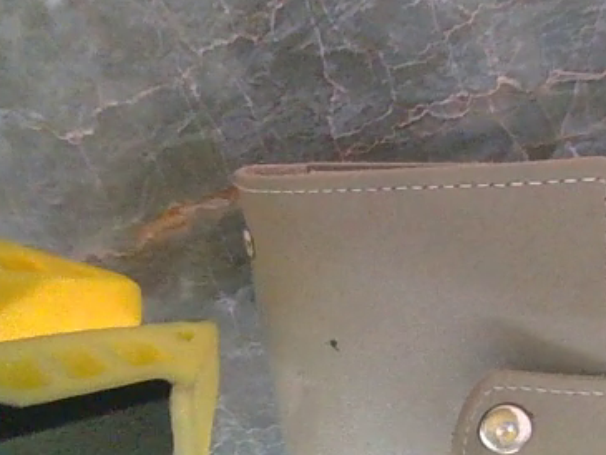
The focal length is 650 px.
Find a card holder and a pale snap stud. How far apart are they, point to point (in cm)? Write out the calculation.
Card holder: at (427, 313), depth ≈ 12.8 cm
Pale snap stud: at (503, 430), depth ≈ 12.3 cm
Gap in the image plane ≈ 2.6 cm
Depth gap = 12.8 - 12.3 = 0.5 cm
Distance = √(gap in the image plane² + depth gap²) = √(2.6² + 0.5²) = 2.6 cm
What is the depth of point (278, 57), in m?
0.14
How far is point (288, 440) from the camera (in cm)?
15.6
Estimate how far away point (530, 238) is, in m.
0.12
